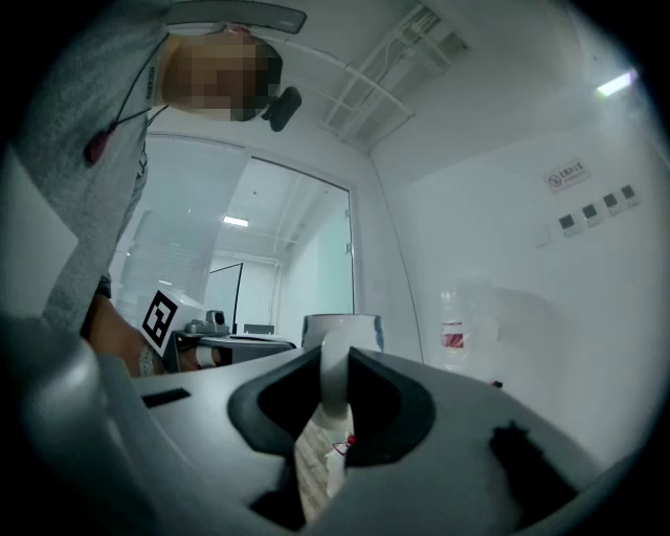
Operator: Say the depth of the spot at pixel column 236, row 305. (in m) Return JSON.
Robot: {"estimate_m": 1.296}
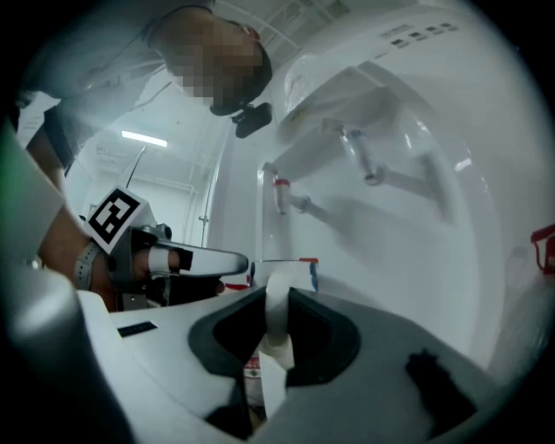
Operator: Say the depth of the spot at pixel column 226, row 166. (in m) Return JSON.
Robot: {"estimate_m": 0.771}
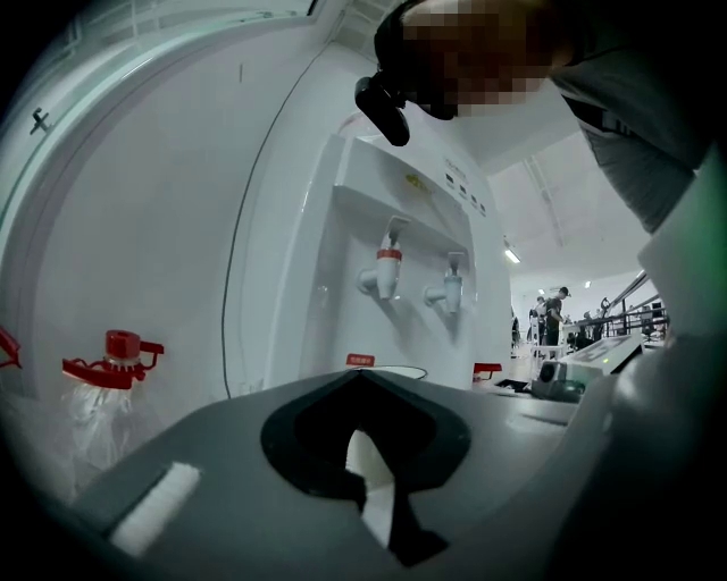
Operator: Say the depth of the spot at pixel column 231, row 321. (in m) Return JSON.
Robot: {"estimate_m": 0.317}
